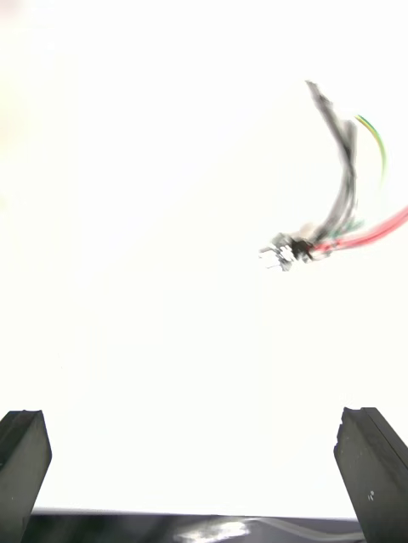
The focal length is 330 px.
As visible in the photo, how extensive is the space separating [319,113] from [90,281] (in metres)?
0.293

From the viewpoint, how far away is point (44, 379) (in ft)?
1.451

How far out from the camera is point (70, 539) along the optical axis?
0.510 metres

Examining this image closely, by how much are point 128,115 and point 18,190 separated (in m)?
0.158

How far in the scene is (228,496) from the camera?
423 mm

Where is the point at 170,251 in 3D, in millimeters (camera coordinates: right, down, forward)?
(-33, -20, 355)

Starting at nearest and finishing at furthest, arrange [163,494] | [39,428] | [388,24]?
[39,428] → [388,24] → [163,494]

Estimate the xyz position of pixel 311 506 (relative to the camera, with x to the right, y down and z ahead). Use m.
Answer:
(0.133, 0.286, 0.398)

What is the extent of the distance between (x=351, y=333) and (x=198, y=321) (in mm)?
158

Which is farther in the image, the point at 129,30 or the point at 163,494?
the point at 163,494

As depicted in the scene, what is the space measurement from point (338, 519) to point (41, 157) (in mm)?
543

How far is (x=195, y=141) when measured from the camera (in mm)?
319

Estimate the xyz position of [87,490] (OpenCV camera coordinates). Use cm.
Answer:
(-16.5, 32.1, 47.8)

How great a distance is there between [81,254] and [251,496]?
0.365m

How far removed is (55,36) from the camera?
32.3 centimetres

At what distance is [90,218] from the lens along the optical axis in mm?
366

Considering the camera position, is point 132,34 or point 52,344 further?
point 52,344

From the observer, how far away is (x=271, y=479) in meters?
0.401

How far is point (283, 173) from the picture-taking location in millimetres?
308

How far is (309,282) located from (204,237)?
0.375 feet

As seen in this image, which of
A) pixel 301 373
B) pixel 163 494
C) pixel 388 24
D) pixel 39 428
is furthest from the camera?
pixel 163 494

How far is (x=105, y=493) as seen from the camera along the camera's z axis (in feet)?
1.545

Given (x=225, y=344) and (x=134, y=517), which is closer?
(x=225, y=344)
